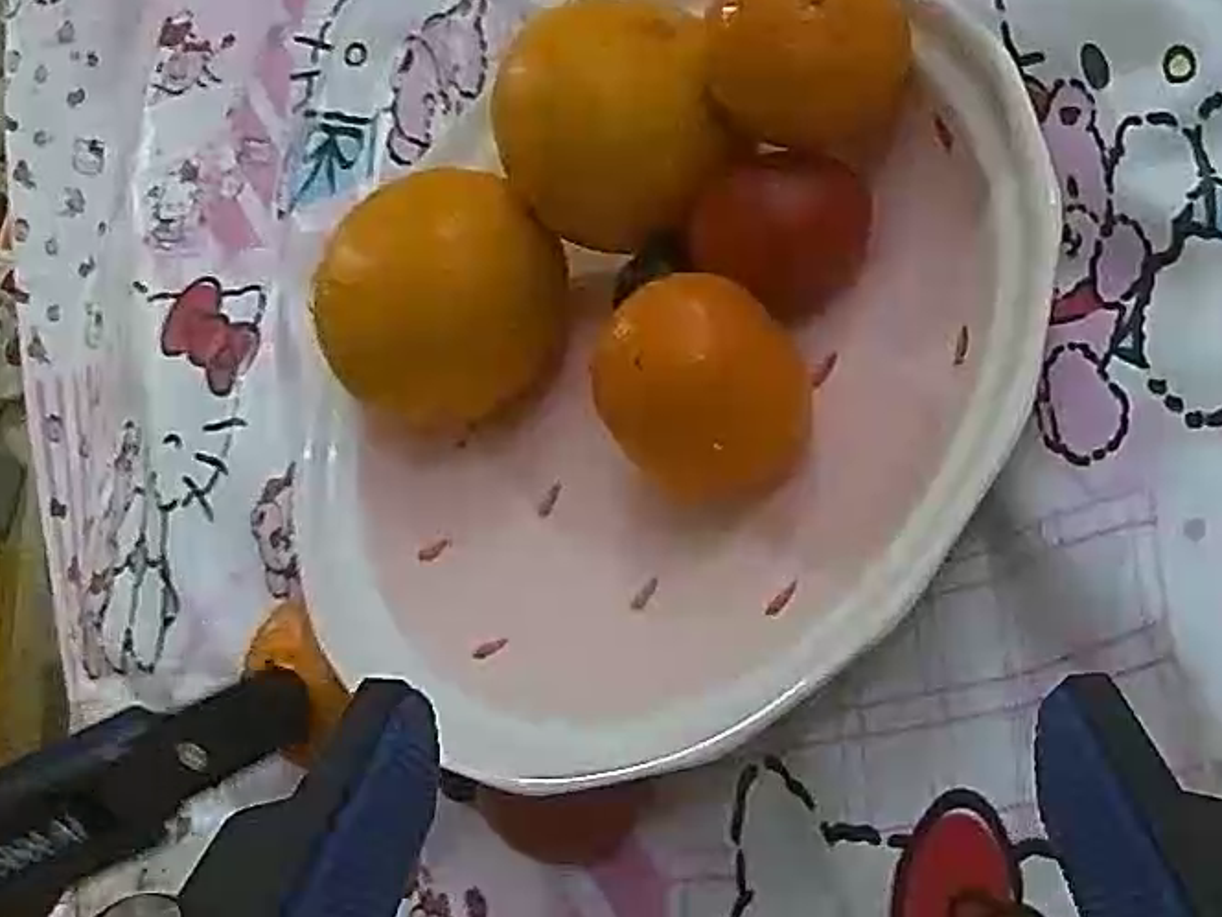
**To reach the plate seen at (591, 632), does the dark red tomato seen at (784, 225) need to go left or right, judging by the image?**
left

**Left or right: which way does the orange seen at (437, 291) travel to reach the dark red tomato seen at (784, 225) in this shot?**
right

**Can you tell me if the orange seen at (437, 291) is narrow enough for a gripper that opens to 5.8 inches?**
Yes.

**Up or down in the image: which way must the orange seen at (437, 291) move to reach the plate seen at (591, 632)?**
down

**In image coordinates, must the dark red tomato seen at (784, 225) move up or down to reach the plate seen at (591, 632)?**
down

